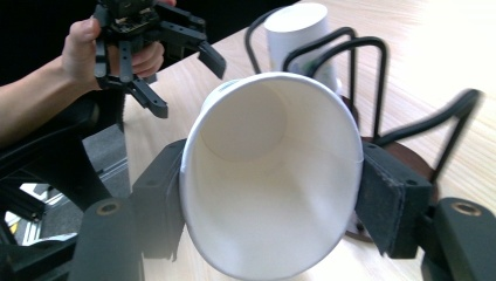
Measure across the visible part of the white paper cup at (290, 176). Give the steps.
Physical size ~ 6.2 cm
Edge pixels: (180, 176), (359, 176)
Size in the image = 359 - 180 = 179 px
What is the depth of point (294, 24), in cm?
21.4
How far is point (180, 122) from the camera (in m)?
0.40
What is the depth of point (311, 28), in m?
0.21
